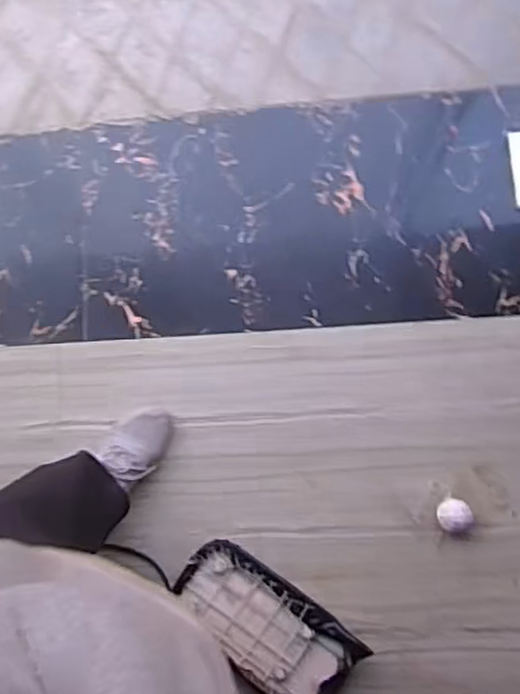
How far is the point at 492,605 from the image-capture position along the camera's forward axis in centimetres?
115.2

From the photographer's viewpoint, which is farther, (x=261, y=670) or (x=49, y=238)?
(x=49, y=238)

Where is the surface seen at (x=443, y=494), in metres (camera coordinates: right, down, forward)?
(0.300, 0.243, 1.175)

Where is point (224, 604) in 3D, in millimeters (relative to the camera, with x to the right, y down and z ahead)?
(-56, 409, 1115)

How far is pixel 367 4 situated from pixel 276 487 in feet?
3.000

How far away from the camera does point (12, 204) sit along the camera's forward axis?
48.46 inches

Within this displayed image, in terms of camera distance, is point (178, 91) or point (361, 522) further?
point (178, 91)

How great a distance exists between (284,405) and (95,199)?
49.4 cm

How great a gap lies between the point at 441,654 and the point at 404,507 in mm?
241

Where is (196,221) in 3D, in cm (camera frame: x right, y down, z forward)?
(-11.1, -21.9, 123.4)

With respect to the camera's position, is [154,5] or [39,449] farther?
[154,5]

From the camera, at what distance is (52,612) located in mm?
285

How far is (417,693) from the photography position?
44.83 inches

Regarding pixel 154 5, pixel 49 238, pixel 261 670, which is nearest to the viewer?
pixel 261 670

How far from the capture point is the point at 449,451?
1178mm

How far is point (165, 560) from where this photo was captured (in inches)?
44.25

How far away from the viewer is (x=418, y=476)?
1170 mm

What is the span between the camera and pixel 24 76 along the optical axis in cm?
131.4

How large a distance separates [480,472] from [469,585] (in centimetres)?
18.3

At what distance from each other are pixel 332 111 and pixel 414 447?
0.596 metres

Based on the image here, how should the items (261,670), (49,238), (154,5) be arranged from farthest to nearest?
(154,5) → (49,238) → (261,670)

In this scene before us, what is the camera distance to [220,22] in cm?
131.7

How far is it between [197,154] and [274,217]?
177mm
